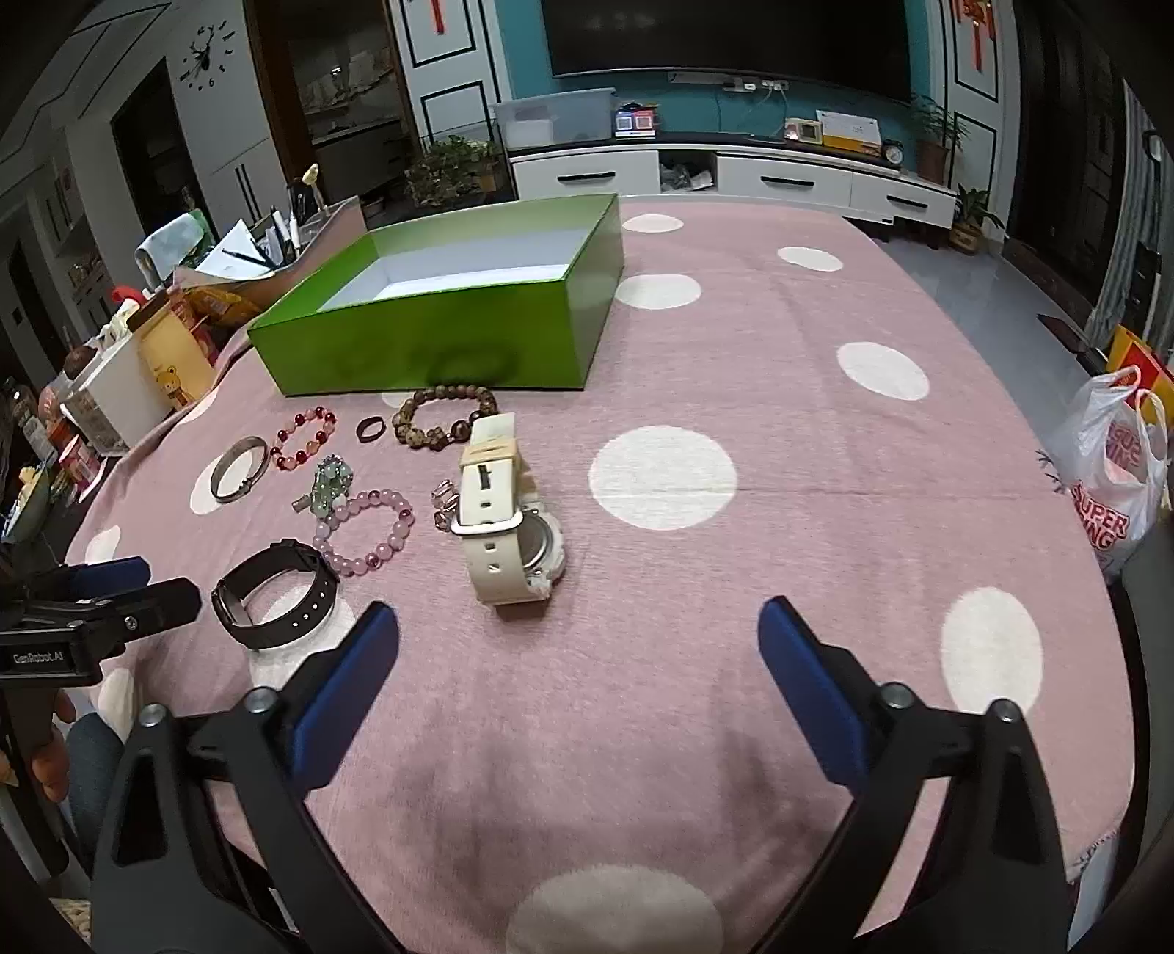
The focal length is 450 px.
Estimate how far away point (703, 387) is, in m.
0.262
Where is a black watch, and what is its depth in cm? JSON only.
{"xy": [287, 555], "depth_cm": 20.0}
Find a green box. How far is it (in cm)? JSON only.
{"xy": [503, 293], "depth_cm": 22.9}
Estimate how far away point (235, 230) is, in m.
0.457
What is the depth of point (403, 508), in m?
0.223
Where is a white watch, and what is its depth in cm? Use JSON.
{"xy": [511, 541], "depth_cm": 14.8}
